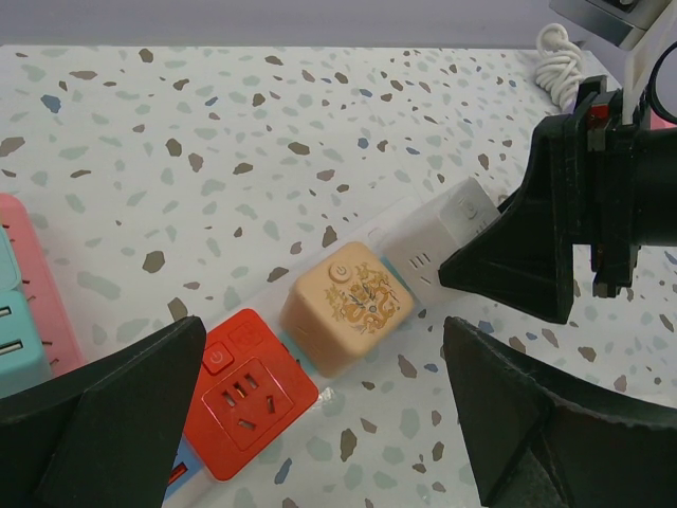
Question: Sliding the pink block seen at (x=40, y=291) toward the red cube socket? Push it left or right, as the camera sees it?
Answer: right

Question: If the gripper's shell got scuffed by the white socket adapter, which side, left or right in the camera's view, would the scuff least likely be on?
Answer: left

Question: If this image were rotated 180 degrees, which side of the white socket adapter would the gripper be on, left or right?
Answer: right

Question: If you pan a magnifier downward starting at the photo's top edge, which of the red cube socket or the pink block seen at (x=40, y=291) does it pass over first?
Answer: the pink block

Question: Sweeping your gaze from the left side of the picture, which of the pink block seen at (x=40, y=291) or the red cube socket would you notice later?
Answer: the red cube socket

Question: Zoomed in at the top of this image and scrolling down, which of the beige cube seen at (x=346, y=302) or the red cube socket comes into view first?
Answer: the beige cube

